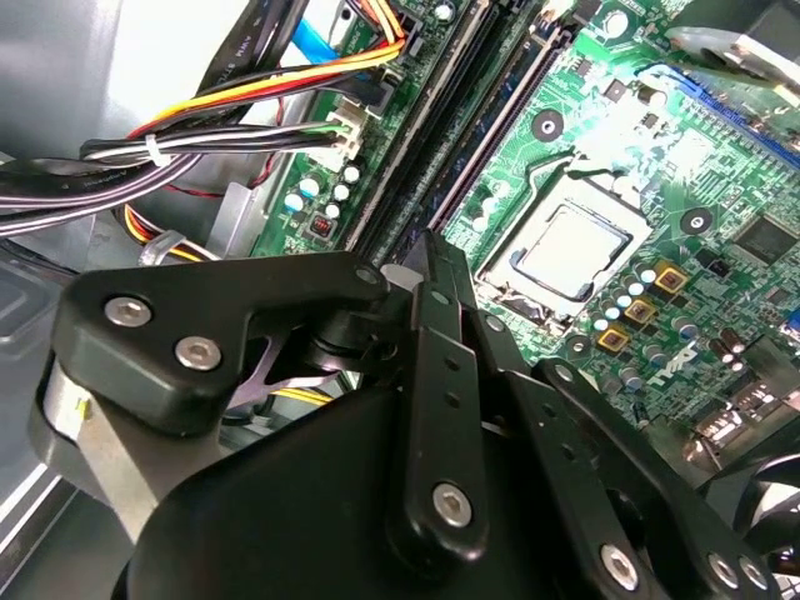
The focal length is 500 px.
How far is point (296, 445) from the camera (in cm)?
6.9
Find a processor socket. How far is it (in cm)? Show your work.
Location: (576, 234)
Edges: (517, 219), (606, 284)
Size in the image = √((606 − 517)² + (284 − 219)²) = 110 px
True size ≈ 4.9 cm
Distance = focal length × true size ÷ size in the image = 500 × 4.9 ÷ 110 = 22.3 cm
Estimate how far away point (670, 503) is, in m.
0.089
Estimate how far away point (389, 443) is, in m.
0.077
